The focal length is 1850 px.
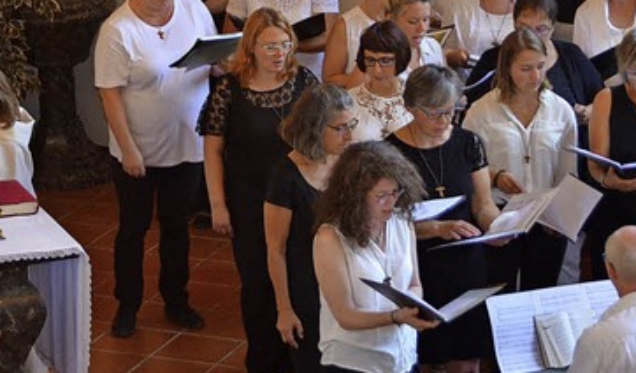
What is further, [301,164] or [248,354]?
[248,354]

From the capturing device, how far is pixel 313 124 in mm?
6343

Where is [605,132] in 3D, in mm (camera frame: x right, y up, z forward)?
(1118, 209, 7213)

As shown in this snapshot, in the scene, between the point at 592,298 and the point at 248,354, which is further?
the point at 248,354

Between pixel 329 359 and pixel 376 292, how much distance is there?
0.27 meters

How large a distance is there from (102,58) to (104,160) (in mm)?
2625

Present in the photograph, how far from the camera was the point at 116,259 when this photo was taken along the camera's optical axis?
27.1ft

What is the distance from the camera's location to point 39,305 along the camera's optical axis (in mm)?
6642

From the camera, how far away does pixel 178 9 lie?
8.06 metres

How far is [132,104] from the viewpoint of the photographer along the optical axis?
26.2 ft

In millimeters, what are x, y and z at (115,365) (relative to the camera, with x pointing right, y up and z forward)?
(-872, -766, 7950)

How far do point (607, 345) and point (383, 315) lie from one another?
2.43ft

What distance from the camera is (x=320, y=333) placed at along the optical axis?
6019 millimetres

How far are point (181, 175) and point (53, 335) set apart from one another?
1335 mm

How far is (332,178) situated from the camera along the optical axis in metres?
5.81

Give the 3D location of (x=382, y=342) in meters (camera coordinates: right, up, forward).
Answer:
(0.20, -0.49, 5.79)

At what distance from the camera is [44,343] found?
7127 mm

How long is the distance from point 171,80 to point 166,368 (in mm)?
1241

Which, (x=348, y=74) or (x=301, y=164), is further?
(x=348, y=74)

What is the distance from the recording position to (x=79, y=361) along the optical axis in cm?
684

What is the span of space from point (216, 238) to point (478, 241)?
3291 mm
